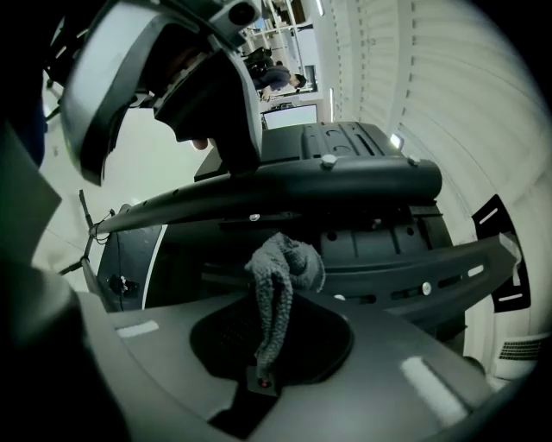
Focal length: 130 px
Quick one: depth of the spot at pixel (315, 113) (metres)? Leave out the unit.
1.789
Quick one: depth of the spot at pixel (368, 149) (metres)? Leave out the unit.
0.179
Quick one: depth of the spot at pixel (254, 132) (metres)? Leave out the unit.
0.076
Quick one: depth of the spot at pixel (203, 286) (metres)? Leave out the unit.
0.181
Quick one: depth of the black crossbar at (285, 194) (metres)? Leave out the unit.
0.114
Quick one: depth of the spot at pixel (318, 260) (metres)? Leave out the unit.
0.112
